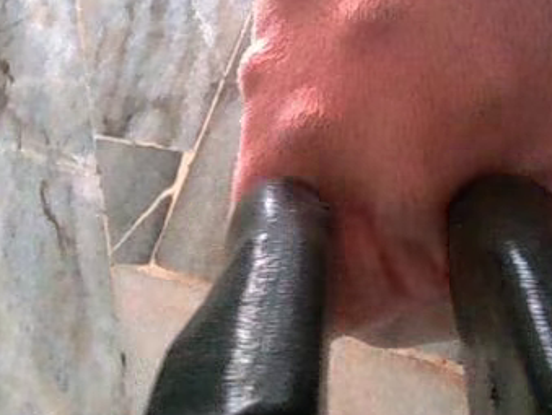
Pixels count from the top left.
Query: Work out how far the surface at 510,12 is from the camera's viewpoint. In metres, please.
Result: 0.081 metres.
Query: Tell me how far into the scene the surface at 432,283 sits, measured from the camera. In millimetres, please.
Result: 94 millimetres.
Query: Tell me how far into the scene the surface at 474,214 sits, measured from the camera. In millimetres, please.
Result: 79 millimetres.
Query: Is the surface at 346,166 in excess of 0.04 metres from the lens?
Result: Yes.
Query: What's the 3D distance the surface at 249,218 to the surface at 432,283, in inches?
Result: 1.2 inches.
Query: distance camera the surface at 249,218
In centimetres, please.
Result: 8.1 centimetres.
